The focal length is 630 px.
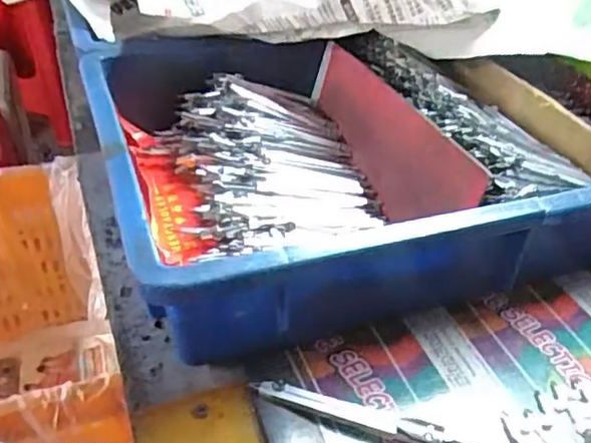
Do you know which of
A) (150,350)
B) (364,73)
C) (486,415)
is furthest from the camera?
(364,73)

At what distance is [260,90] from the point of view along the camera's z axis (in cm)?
52.8

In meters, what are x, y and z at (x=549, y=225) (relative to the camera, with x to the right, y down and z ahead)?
(0.147, 0.002, 0.353)

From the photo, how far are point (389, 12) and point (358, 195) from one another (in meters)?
0.142

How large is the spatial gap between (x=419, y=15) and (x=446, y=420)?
0.303 m

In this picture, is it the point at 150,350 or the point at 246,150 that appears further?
the point at 246,150

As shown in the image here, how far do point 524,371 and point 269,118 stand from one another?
10.68 inches

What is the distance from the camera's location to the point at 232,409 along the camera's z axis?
323 mm

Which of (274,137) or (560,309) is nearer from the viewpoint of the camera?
(560,309)

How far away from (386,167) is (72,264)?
0.474 metres

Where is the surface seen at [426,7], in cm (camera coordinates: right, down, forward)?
(9.7, -15.8, 46.6)

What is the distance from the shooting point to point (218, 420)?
318mm

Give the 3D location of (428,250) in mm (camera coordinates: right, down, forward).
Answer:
(73, 16, 340)

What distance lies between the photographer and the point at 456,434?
0.304 metres

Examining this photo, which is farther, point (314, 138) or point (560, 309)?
point (314, 138)

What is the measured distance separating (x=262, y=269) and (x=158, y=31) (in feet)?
0.982

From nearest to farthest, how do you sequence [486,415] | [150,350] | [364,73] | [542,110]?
[486,415], [150,350], [542,110], [364,73]

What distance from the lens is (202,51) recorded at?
535 mm

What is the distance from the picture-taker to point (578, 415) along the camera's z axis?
306 millimetres

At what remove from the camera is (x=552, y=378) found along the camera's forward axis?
1.107ft

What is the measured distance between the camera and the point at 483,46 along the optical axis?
49.5 cm

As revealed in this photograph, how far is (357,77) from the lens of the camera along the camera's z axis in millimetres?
501

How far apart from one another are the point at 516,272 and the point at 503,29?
22.1 centimetres
